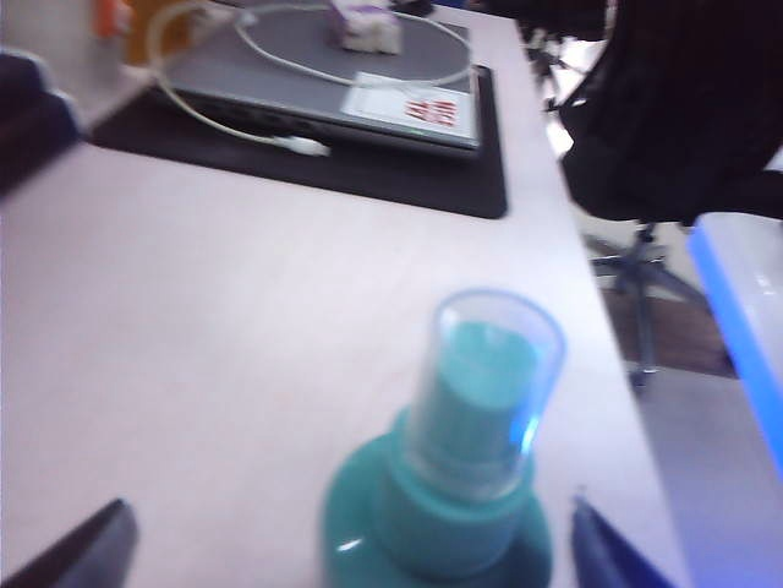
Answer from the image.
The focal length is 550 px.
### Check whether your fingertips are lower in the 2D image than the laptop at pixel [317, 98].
yes

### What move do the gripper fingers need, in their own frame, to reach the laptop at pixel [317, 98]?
5.2 cm to the left, then 1.2 cm up, then 33.4 cm forward

